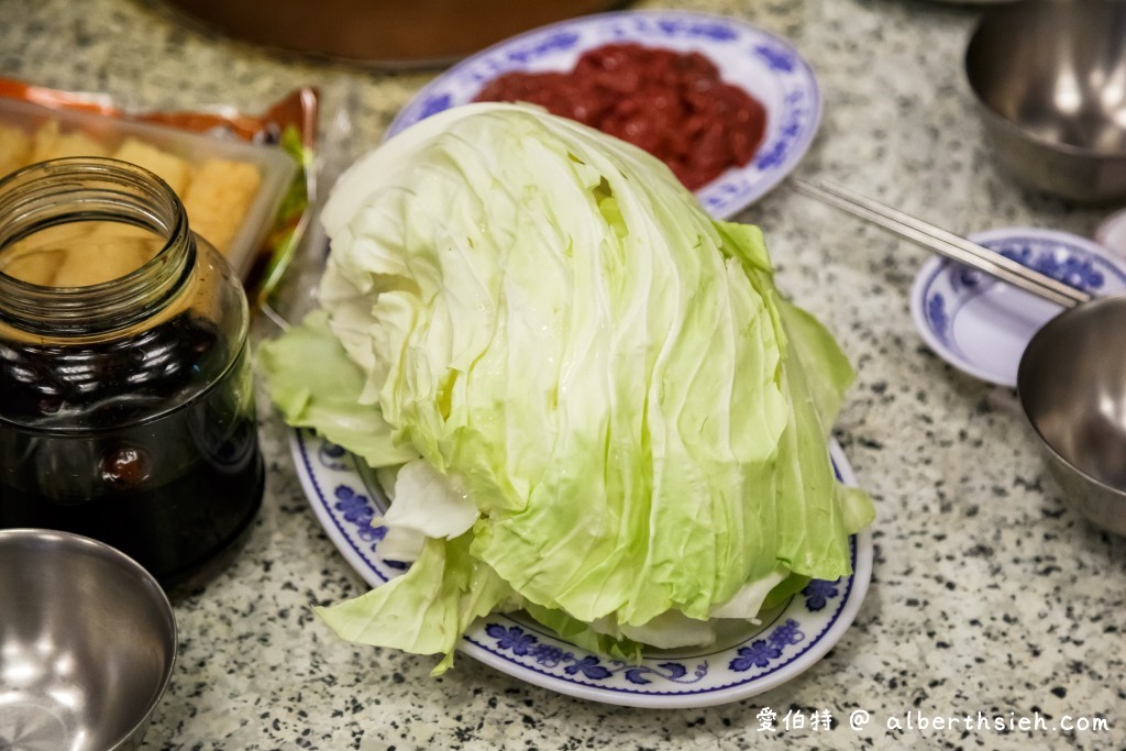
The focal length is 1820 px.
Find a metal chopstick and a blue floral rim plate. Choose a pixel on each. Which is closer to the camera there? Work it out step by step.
Metal chopstick: at (946, 243), depth ≈ 77.0 cm
Blue floral rim plate: at (574, 663), depth ≈ 65.1 cm
Compare the depths: 65.1 < 77.0
Closer: blue floral rim plate
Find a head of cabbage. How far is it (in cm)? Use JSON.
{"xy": [565, 391], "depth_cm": 62.7}
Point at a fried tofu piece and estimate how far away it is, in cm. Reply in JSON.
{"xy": [221, 199], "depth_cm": 78.1}
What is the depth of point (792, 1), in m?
0.995
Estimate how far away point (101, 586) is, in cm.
64.2
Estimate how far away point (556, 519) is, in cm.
61.9
